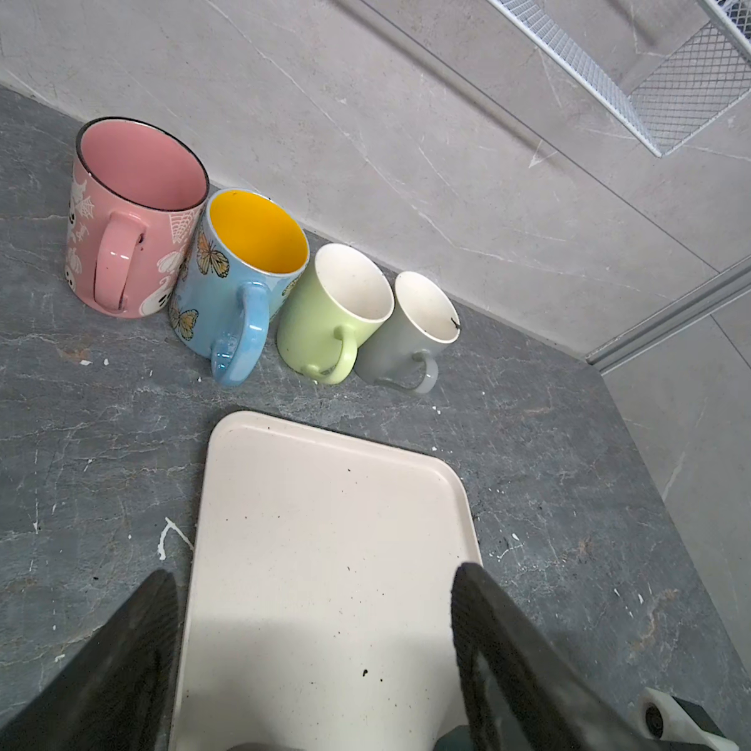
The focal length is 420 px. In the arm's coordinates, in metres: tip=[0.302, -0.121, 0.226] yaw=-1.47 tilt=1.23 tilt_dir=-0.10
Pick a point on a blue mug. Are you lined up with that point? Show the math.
Blue mug: pixel (236, 286)
Going straight down, the gripper lands at: (130, 688)
Offset right in the image ≈ -0.002 m
Offset up in the image ≈ 0.210 m
Image right, in the arm's axes = (cos(yaw), sin(yaw)) = (cos(-1.47), sin(-1.47)) = (0.101, -0.995)
Image up, in the arm's axes = (-sin(yaw), cos(yaw)) = (0.995, 0.101)
Move = offset right × image right + offset up × image up = -0.002 × (0.101, -0.995) + 0.210 × (0.995, 0.101) = (0.209, 0.023) m
Target = tip + move = (0.302, -0.121) + (0.209, 0.023) = (0.511, -0.098) m
Distance to move = √(0.209² + 0.023²) = 0.210 m
Lined up (within 0.02 m)? 0.210 ≥ 0.02, so no
